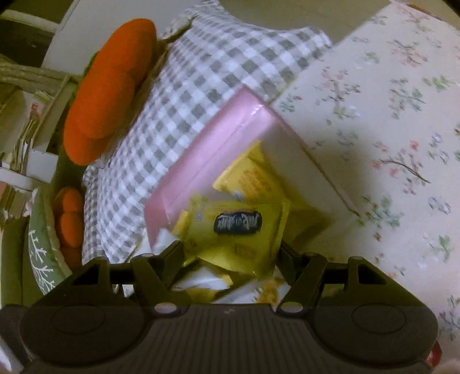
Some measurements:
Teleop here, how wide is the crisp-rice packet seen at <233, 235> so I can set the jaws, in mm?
42 mm
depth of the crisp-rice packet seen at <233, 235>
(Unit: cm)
12.5 cm
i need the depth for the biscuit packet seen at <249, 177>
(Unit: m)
0.200 m
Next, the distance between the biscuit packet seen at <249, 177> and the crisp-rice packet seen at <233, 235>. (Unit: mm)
87 mm
